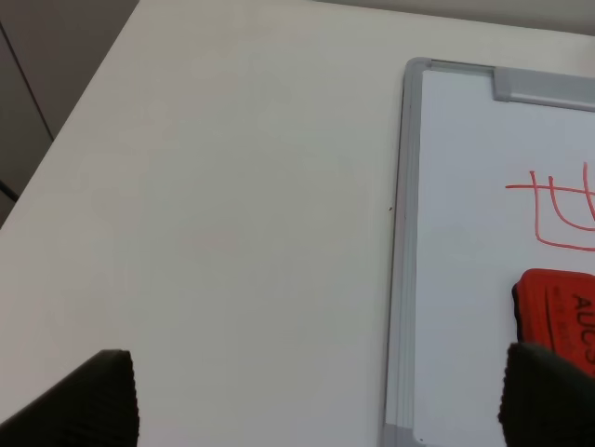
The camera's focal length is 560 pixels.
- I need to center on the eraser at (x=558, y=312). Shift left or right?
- right
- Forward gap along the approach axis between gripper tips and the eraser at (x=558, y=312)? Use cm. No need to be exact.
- 22 cm
